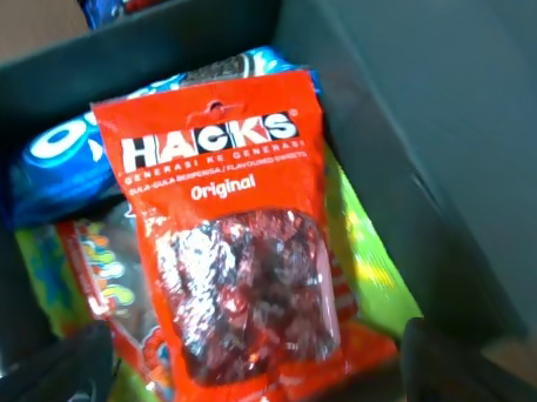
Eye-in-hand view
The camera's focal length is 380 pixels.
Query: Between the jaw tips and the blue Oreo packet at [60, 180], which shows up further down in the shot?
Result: In the shot, the jaw tips appear further down.
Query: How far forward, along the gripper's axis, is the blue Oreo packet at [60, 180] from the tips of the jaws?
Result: The fingertips would draw even with the blue Oreo packet at [60, 180] after a forward move of 105 mm.
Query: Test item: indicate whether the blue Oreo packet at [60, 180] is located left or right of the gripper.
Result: In this image, the blue Oreo packet at [60, 180] sits on the gripper's left.
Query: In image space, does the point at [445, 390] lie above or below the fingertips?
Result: The point at [445, 390] appears below the fingertips in the 2D image.
